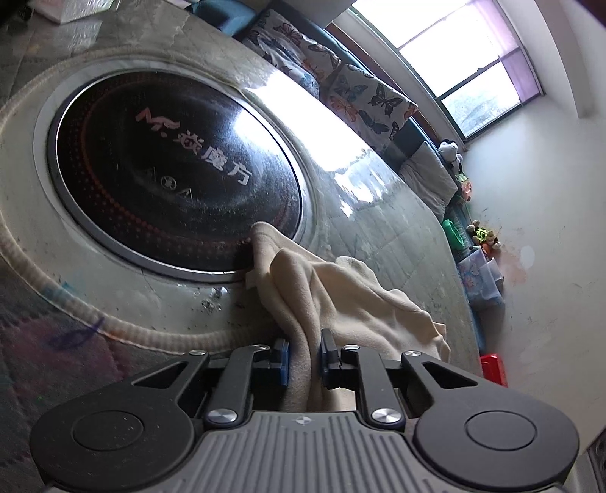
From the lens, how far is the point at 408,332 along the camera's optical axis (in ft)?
0.767

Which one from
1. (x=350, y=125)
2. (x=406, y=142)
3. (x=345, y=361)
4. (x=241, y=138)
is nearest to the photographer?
(x=345, y=361)

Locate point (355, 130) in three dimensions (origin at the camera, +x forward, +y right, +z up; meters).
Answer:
(1.719, 0.340, 0.919)

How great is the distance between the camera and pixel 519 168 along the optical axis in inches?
79.78

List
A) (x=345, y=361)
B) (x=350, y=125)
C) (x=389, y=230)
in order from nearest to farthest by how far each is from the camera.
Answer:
(x=345, y=361)
(x=389, y=230)
(x=350, y=125)

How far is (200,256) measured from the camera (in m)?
0.164

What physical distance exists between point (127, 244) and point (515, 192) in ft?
9.392

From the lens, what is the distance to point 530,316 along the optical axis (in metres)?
1.561

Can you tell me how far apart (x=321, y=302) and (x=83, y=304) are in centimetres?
13.7

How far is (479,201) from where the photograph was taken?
232.7 cm

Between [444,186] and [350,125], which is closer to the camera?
[350,125]

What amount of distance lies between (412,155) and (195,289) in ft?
7.438

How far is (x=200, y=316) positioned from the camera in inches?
5.70

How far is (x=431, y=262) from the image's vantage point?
0.484 m

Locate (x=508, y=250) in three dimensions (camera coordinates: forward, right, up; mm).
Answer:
(1912, 1714, 134)

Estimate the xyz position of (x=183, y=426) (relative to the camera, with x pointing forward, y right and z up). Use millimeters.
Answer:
(53, -28, -37)

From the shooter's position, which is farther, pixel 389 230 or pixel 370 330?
pixel 389 230

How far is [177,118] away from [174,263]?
0.454 feet

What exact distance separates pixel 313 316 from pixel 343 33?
94.71 inches

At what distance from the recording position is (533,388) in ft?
4.329

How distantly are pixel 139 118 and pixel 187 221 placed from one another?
10.2 centimetres

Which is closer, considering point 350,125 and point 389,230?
point 389,230

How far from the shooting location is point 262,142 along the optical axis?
27.1 cm
